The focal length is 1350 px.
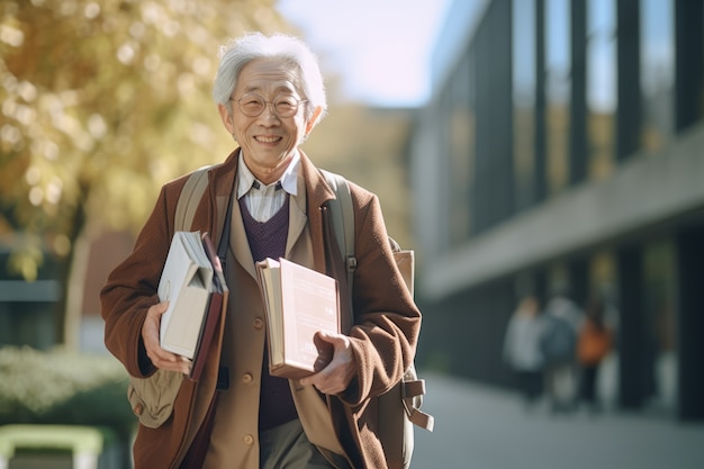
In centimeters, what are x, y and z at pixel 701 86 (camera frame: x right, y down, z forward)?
(458, -195, 1767)

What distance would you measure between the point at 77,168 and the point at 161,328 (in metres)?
10.2

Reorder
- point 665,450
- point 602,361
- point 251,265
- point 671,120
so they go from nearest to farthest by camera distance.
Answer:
point 251,265 < point 665,450 < point 671,120 < point 602,361

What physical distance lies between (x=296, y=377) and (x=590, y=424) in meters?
17.8

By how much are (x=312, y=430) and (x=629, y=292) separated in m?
20.8

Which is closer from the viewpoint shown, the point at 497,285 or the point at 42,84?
the point at 42,84

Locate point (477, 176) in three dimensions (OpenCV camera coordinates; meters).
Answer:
(3.70, -1.73, 39.81)

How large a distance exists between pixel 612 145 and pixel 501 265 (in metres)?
11.7

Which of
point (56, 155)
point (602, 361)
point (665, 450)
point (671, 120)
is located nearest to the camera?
point (56, 155)

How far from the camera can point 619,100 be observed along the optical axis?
22.2 metres

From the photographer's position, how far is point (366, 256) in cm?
364

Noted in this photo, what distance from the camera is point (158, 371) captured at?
3547 mm

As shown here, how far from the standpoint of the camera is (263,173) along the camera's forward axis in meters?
3.70

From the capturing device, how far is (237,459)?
350 cm

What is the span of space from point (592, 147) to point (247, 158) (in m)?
20.9

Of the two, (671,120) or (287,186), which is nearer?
(287,186)

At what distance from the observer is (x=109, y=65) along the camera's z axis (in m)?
11.5

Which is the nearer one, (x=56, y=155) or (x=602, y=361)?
(x=56, y=155)

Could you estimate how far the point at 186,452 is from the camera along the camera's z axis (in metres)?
3.50

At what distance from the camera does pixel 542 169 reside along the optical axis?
29.1 meters

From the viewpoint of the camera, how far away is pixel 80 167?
45.2ft

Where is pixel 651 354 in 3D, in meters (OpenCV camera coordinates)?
(5.13, 2.06, 23.06)

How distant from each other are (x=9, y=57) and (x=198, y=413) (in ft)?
30.6
